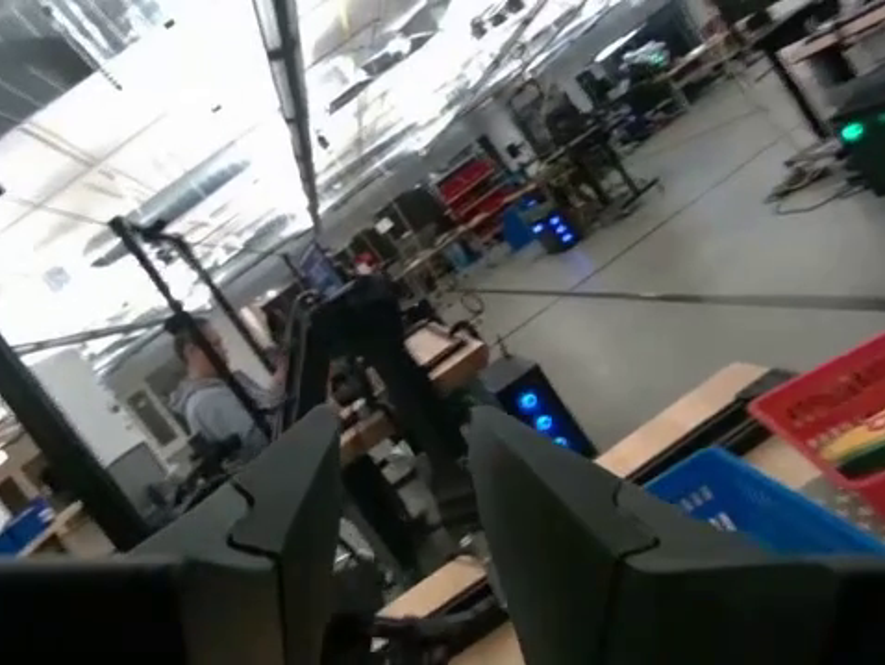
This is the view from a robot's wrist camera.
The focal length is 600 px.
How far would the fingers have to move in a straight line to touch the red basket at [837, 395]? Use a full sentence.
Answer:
Distance from the claw tips to the red basket at [837, 395] is estimated at 0.388 meters.
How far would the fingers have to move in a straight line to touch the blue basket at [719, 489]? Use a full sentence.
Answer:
Distance from the claw tips to the blue basket at [719, 489] is estimated at 0.347 meters.
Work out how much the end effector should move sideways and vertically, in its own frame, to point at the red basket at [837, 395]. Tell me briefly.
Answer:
Move the gripper 0.286 meters right and 0.113 meters down.
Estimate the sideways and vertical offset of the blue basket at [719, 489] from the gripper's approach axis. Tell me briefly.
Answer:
Go 0.213 meters right and 0.168 meters down.
